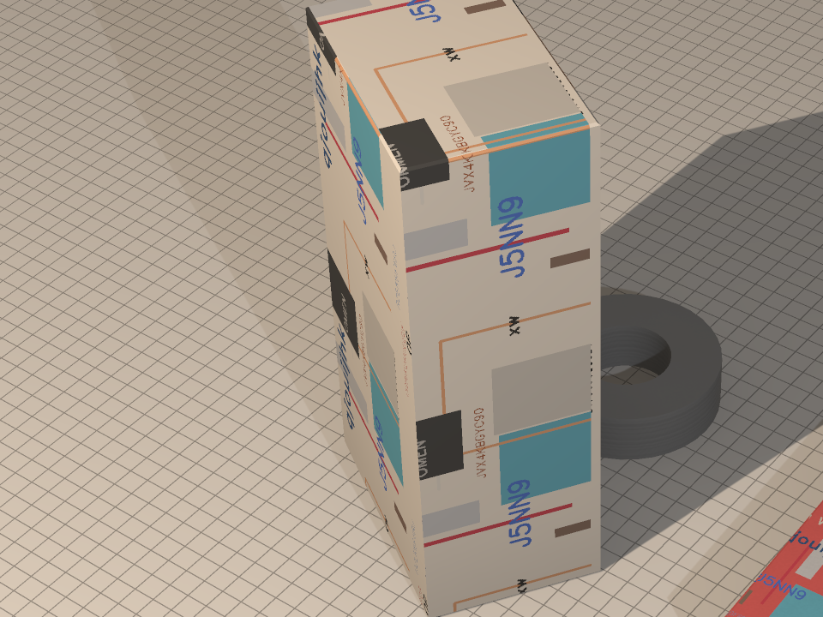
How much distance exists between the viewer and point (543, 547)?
0.801m

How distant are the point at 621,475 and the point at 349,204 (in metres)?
0.155

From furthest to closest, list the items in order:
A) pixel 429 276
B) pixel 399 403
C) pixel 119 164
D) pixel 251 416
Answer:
pixel 119 164, pixel 251 416, pixel 399 403, pixel 429 276

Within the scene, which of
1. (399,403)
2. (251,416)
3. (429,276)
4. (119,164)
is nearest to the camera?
(429,276)

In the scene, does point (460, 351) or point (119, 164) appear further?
point (119, 164)

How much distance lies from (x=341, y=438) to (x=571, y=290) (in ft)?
0.535

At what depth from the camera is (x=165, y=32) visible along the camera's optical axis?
1.081 meters

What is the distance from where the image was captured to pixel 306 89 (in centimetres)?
104.2

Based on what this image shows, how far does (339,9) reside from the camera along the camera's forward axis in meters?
0.754

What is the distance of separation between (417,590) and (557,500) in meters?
0.057

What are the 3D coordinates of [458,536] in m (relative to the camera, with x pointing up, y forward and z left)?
(-0.072, 0.785, -0.015)

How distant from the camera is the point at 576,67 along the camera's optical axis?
3.428ft

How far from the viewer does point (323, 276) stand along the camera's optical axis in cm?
94.5

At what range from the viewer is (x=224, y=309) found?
0.933m

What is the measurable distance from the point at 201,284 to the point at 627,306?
166 millimetres

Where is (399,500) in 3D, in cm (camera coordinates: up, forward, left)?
(-6.2, 80.2, 0.4)

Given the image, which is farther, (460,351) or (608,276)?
(608,276)

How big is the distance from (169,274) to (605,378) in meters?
0.177

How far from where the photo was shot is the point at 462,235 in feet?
2.331

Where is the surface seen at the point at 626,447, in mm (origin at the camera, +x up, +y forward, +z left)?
(-48, 855, -74)

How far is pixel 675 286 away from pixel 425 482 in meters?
0.199

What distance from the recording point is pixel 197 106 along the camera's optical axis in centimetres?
103.6
